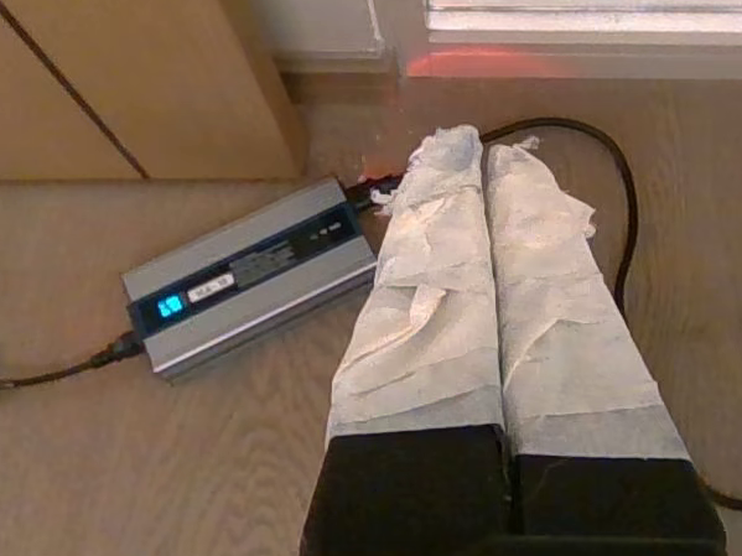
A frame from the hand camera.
Query: What's your best estimate of how long the grey power box @ (x=289, y=256) is? I need it in millimetres. A rough figure will do. Number only.
Result: 216
Query: What's the actual width across the grey power box @ (x=289, y=256)? I need it in millimetres. A rough figure will do. Number only.
Result: 104
Query: Please tell me the depth of the grey power box @ (x=289, y=256) as seen from the camera. I need it in millimetres. A rough figure will do. Number only.
Result: 725
